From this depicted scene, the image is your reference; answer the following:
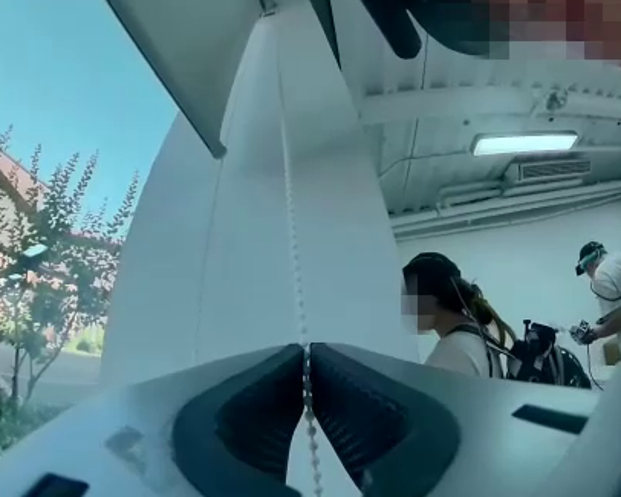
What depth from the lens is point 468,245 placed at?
249.4 cm

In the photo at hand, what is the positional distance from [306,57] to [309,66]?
0.058 m

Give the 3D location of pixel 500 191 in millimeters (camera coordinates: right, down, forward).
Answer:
(2216, -621, 2219)

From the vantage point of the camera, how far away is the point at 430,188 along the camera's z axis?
96.40 inches

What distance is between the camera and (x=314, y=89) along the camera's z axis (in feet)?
1.250

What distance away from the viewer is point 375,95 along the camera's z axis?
143.2cm

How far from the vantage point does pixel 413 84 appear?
1.348m

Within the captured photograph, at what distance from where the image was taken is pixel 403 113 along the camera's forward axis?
4.719 feet

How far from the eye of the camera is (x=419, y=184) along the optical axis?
238.7 cm

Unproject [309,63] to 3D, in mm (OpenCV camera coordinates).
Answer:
(2, -418, 431)

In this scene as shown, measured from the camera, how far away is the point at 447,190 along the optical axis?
93.86 inches

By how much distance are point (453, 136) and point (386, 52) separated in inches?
41.28

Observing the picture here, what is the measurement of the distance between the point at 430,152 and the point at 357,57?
1.172 metres

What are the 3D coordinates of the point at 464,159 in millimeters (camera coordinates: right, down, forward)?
(1572, -879, 2019)

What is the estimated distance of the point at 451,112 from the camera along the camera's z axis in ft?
4.573
